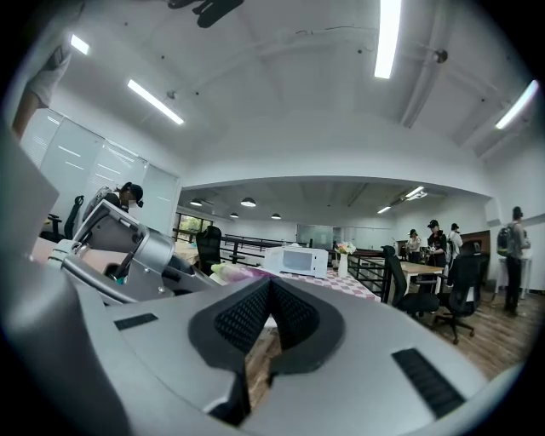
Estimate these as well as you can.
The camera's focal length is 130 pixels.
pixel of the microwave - (295, 260)
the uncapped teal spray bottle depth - no uncapped teal spray bottle visible
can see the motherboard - no
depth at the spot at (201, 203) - 5.25 metres
